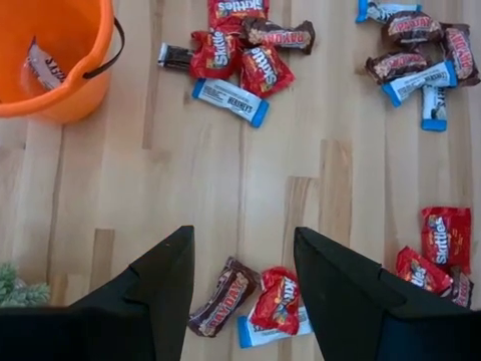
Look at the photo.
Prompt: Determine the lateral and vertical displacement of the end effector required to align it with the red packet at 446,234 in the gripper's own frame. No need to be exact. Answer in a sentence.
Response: It's 28 cm right and 14 cm down in the gripper's frame.

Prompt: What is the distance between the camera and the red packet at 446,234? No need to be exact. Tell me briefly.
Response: 40 cm or so.

